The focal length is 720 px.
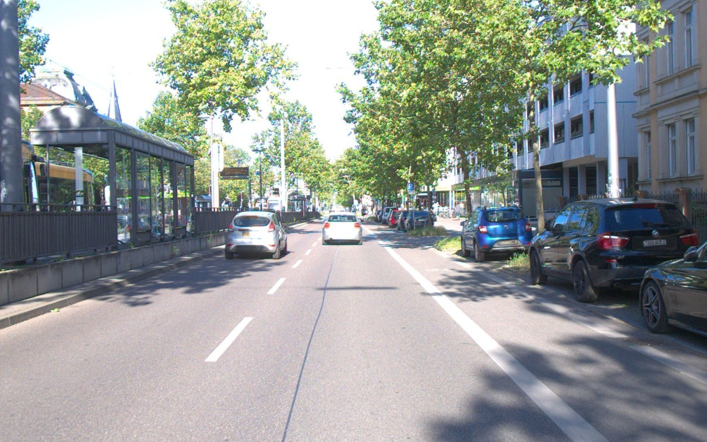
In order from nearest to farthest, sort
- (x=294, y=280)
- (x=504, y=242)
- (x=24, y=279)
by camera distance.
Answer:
1. (x=24, y=279)
2. (x=294, y=280)
3. (x=504, y=242)

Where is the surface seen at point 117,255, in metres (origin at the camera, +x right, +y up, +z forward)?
(-5.07, -0.71, 15.51)

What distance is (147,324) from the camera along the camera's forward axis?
9563 mm

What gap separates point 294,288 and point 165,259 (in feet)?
22.5

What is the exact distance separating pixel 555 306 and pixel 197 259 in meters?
12.7

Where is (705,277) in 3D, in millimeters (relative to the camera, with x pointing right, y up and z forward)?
(3901, -603, 7910)

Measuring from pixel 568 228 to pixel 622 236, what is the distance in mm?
1772

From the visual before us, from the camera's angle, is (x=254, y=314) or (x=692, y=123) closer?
(x=254, y=314)

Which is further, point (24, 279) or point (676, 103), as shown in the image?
point (676, 103)

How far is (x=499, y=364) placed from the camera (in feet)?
23.2

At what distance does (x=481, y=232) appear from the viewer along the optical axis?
2116 centimetres

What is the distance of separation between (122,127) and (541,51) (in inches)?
395

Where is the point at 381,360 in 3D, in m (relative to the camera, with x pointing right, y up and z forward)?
(0.29, -1.37, 7.43)

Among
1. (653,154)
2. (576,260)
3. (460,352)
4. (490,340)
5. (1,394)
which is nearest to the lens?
(1,394)

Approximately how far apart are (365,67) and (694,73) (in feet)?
40.1

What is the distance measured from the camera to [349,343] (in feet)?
27.1

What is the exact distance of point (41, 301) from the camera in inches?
431

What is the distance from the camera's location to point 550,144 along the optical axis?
2172 inches

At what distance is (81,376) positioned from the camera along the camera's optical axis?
263 inches

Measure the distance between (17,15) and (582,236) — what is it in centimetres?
993

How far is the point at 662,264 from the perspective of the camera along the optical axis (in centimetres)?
909

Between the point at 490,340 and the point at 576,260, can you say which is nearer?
the point at 490,340

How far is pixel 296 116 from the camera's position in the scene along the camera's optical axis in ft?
232
